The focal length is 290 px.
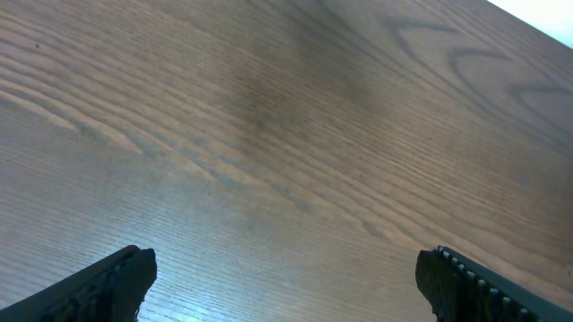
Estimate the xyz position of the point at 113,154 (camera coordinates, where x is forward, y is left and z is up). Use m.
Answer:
(0.276, 0.167, 0.007)

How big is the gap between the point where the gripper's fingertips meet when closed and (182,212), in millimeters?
218

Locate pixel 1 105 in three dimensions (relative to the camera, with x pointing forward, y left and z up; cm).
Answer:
(25.8, 25.7, 5.1)

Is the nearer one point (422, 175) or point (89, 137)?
point (89, 137)

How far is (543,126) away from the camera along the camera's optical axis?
401 mm

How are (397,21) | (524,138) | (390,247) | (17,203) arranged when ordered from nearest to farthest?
(17,203)
(390,247)
(397,21)
(524,138)

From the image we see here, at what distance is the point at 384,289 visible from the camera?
1.075ft

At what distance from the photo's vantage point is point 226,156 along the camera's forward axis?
0.982ft

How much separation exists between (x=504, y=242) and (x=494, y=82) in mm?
212

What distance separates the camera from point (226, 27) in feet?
1.019

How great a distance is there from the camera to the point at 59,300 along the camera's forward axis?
6.2cm

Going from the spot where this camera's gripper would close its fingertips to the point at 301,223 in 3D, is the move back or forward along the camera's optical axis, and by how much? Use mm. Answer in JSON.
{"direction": "forward", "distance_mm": 217}

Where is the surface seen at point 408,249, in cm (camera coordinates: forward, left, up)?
(33.8, -14.0, -10.4)

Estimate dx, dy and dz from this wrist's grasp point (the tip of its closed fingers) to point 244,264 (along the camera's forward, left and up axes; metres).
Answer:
(0.200, 0.043, -0.071)

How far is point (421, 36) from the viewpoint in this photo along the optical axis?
14.43 inches

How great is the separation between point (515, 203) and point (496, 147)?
7.8 cm

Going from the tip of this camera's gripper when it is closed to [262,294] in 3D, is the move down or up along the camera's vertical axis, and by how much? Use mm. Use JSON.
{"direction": "down", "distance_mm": 103}

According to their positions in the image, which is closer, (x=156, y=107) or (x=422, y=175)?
(x=156, y=107)

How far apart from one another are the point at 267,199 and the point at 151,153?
12.3 centimetres

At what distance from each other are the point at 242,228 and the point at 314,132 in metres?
0.129

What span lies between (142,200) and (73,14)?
0.629 feet

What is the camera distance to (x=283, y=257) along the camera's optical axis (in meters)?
0.305

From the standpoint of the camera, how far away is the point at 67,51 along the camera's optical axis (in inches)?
10.78

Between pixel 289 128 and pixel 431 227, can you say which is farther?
pixel 431 227

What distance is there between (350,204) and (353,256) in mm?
57

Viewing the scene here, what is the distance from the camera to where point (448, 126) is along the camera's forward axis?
1.197ft

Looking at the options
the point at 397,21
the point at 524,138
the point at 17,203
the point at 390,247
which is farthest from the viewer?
the point at 524,138
